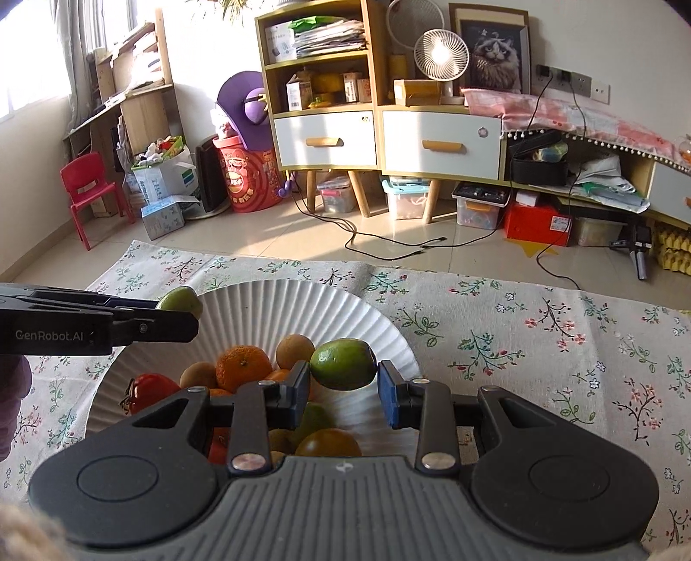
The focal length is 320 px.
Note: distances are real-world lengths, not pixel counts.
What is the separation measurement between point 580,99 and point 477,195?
22.67 inches

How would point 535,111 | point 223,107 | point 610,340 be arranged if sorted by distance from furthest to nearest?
point 223,107 → point 535,111 → point 610,340

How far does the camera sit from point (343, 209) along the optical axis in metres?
1.168

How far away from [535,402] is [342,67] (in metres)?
1.161

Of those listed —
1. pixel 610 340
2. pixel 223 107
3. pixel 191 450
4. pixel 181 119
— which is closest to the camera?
pixel 191 450

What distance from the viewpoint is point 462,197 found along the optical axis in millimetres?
922

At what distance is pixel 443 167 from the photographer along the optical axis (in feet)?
2.928

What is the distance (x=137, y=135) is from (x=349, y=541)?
6.009ft

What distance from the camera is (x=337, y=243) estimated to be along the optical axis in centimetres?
101.7

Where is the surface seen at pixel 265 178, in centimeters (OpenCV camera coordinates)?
(-31.9, -47.5, 124.2)

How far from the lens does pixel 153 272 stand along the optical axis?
35.6 cm

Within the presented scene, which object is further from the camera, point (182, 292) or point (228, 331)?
point (228, 331)

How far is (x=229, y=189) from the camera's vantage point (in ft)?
4.161

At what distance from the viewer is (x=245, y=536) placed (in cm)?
3.7

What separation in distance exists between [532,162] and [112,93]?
2.504 metres

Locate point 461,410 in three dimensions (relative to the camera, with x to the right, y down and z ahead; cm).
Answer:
(3.4, 3.4, 8.5)

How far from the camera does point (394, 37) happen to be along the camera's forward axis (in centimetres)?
81.9

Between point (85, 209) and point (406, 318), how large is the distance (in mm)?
2505

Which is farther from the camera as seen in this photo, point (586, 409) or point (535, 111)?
point (535, 111)

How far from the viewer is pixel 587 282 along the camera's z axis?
732 mm

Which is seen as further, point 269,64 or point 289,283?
point 269,64

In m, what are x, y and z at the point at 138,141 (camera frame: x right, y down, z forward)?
(-1.057, -0.787, 1.280)

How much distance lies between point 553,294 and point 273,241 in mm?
947
